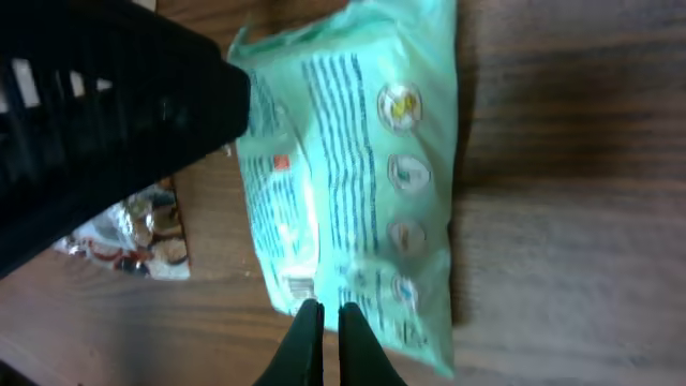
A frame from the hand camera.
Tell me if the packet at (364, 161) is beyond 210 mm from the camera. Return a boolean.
false
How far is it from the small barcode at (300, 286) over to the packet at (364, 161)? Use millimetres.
62 mm
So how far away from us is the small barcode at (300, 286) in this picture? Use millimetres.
136 mm
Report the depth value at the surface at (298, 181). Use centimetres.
11.6 cm
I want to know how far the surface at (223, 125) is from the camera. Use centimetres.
8.9 cm
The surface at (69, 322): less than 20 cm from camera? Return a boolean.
false
